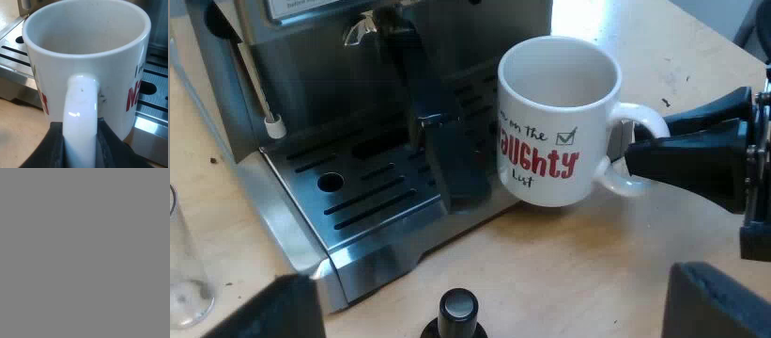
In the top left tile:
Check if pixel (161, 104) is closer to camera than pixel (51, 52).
no
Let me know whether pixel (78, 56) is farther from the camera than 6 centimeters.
yes
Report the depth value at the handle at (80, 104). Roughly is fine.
approx. 10 centimeters
